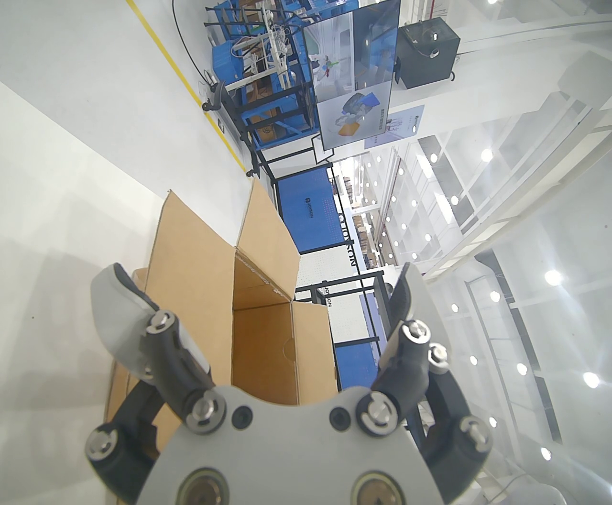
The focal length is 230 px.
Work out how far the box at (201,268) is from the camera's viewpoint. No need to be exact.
0.2 meters
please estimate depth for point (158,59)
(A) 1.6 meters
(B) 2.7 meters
A
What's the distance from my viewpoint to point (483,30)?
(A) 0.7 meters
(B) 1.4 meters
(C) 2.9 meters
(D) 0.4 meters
C
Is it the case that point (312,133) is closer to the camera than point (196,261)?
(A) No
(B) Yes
A
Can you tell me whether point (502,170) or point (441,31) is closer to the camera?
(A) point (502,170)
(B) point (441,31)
B
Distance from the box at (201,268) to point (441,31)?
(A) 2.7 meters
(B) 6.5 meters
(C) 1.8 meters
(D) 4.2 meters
D
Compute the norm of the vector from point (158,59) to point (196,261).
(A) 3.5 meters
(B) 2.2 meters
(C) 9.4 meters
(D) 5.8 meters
B
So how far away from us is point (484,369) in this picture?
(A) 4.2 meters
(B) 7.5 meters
A
